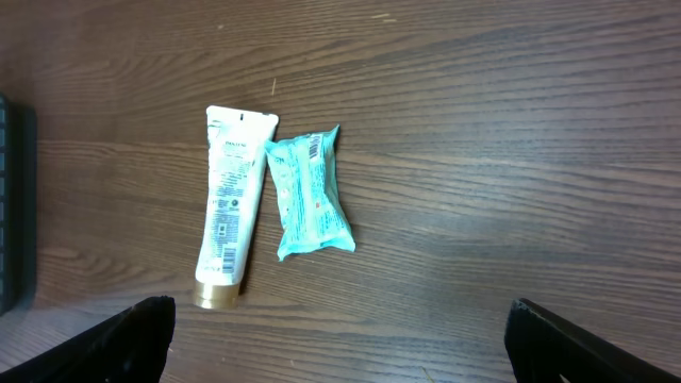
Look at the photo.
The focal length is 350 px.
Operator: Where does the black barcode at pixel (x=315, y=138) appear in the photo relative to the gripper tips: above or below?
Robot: above
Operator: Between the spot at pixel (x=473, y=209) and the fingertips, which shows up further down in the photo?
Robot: the fingertips
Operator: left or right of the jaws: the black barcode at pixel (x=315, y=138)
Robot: left
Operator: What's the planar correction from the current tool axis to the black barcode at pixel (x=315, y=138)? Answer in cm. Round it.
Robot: left: 2; down: 3
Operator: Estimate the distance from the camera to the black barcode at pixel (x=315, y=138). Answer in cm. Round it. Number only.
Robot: 35
